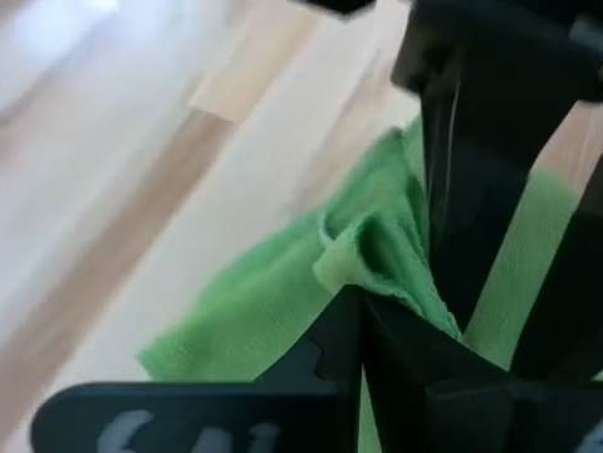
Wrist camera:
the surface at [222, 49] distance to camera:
0.242 m.
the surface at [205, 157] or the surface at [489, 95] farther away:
The surface at [205, 157].
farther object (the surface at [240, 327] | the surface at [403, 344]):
The surface at [240, 327].
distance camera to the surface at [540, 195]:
0.173 m.
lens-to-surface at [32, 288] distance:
0.183 m.
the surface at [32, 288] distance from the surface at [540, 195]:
0.227 m.
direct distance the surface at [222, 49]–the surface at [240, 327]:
0.167 m.
